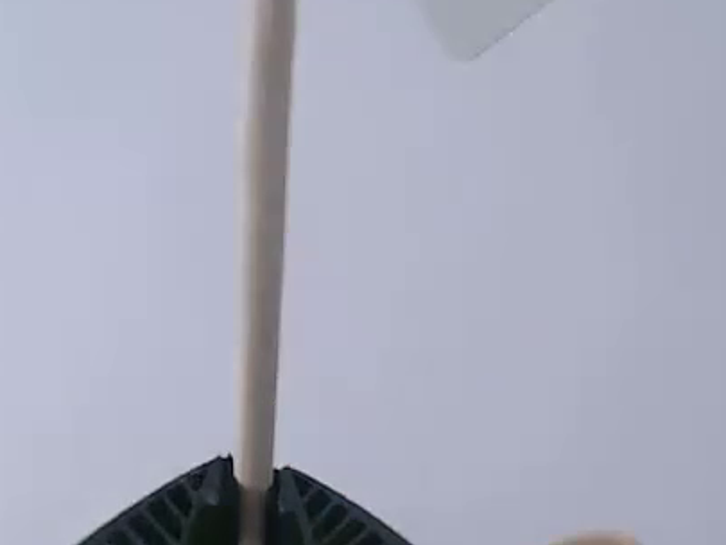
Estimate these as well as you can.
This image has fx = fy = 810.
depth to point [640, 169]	36.9 cm
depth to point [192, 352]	47.3 cm
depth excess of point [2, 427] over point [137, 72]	7.0 cm
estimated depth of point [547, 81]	38.4 cm
